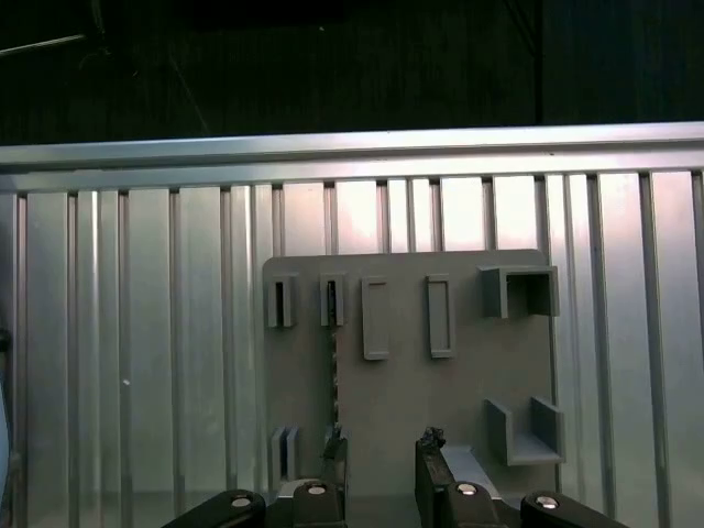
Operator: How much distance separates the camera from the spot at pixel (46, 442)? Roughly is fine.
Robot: about 0.32 metres
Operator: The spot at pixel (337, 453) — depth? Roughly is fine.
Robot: about 0.15 metres
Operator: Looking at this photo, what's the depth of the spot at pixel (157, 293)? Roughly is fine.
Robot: about 0.33 metres
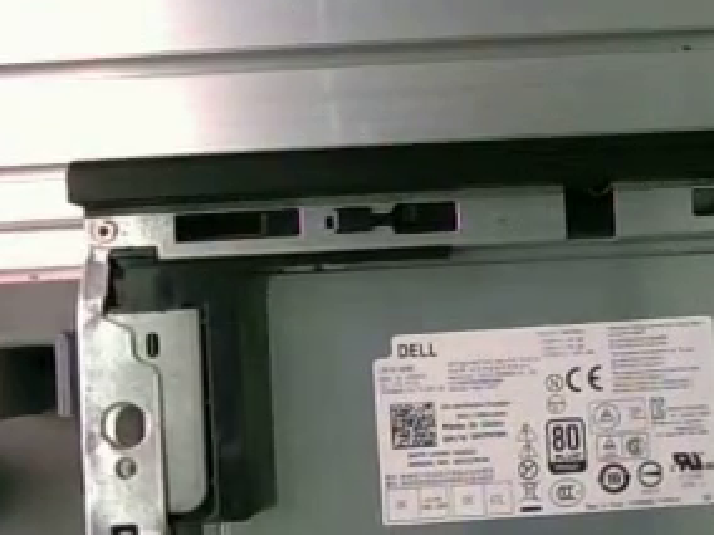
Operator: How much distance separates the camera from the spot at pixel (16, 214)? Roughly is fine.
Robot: about 0.40 metres
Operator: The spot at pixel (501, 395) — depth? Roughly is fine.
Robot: about 0.22 metres
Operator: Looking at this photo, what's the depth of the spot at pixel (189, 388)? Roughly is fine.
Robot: about 0.21 metres
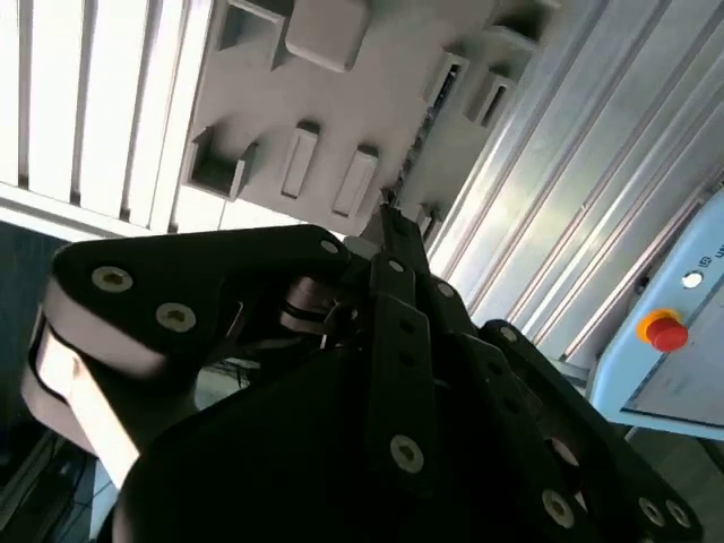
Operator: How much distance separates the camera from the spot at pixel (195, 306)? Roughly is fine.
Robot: about 0.08 metres
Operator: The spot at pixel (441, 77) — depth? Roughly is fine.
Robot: about 0.30 metres
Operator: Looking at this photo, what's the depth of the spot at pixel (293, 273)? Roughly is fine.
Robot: about 0.11 metres
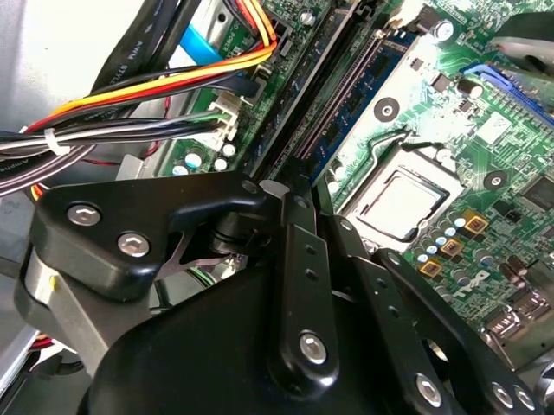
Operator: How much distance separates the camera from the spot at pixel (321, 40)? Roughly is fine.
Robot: about 0.13 metres
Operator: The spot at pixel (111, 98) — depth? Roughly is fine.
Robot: about 0.11 metres
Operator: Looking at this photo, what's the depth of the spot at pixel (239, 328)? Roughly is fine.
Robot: about 0.07 metres
